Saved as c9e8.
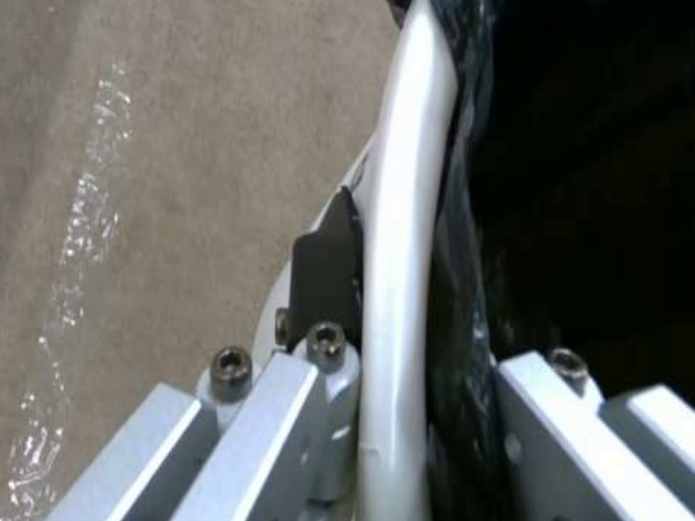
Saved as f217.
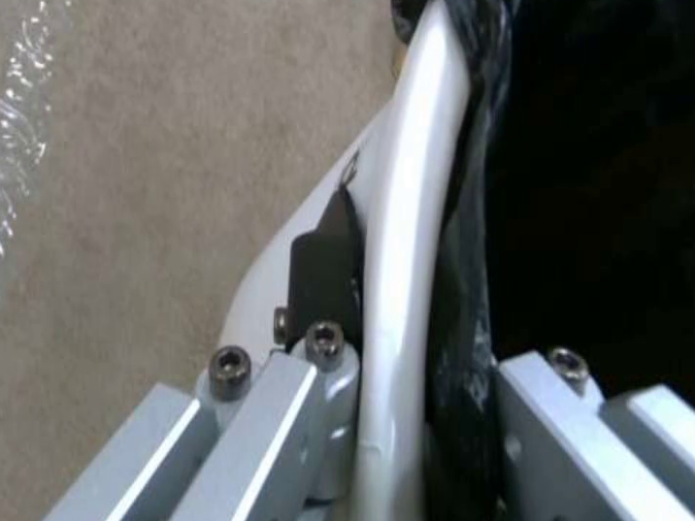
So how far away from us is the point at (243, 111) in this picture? 590 millimetres
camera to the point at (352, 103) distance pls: 684 millimetres
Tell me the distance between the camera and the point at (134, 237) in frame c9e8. 521 millimetres
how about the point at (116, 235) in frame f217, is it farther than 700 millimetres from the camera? No
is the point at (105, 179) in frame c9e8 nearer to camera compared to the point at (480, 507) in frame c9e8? No
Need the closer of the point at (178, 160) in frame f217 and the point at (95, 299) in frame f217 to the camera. The point at (95, 299) in frame f217
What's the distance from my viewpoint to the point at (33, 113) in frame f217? 465 millimetres
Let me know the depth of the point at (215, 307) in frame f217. 516 millimetres
